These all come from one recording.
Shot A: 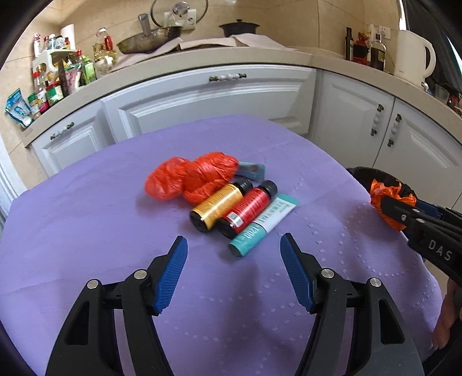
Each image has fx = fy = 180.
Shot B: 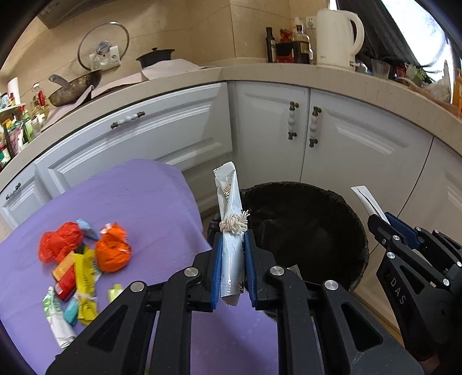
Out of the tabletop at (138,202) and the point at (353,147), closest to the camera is the tabletop at (138,202).
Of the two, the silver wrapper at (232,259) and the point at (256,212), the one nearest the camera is the silver wrapper at (232,259).
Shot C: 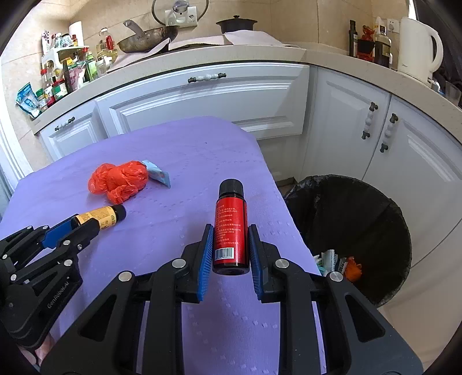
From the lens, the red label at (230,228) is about 0.11 m away.
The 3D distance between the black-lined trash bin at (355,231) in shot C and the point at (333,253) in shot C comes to 0.07 m.
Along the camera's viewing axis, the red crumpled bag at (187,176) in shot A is 0.17 m out.
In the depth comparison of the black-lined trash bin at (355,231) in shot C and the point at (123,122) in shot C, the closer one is the black-lined trash bin at (355,231) in shot C.
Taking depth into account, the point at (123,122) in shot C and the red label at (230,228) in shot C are 0.60 m apart.
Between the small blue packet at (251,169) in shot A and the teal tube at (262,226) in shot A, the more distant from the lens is the small blue packet.
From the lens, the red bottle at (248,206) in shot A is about 0.16 m away.
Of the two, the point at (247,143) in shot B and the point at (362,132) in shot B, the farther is the point at (247,143) in shot B.
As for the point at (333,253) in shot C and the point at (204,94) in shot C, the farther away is the point at (204,94) in shot C.
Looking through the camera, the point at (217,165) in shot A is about 0.18 m away.
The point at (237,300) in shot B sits 0.09 m from the camera.
